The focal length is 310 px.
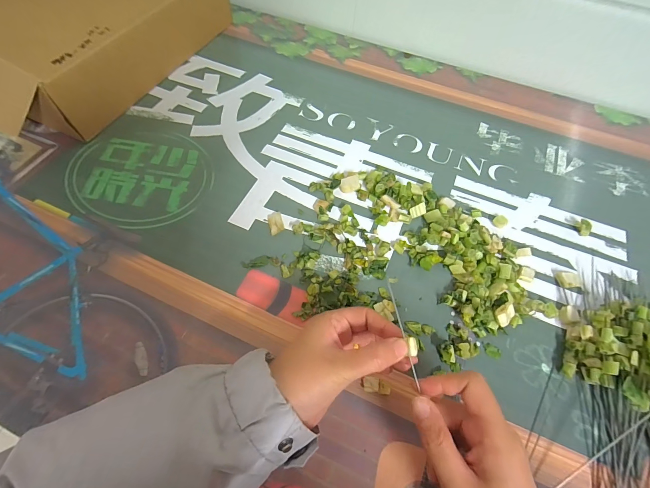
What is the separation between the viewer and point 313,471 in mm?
258

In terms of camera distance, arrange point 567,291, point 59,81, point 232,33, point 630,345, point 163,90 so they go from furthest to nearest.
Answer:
point 232,33, point 163,90, point 59,81, point 567,291, point 630,345

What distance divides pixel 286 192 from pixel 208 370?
0.769ft

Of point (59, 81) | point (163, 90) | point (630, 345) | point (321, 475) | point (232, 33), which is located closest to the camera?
point (321, 475)

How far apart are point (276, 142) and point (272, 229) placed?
14.8cm

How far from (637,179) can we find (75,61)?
73.6 centimetres

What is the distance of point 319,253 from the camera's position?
0.354 m

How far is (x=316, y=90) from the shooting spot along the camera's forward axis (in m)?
0.487

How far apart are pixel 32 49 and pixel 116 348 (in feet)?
1.476

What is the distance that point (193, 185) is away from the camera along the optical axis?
397 mm

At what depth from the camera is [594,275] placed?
34.5 centimetres

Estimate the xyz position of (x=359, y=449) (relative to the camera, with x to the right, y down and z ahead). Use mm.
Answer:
(30, 177, 266)

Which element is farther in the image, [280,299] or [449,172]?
[449,172]

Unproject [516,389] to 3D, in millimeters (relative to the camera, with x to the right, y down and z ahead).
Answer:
(183, 139, 294)

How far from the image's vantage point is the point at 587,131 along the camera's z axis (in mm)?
450

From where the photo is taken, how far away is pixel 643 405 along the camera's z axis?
0.261 m

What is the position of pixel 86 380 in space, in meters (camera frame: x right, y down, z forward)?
(-0.219, 0.125, 0.283)

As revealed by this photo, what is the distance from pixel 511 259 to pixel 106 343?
0.435m

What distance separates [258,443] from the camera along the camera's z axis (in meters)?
0.196

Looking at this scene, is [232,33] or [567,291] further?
[232,33]

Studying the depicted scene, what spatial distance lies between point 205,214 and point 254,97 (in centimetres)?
22.2

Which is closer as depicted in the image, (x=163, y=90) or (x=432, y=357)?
(x=432, y=357)

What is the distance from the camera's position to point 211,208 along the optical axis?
0.382 meters
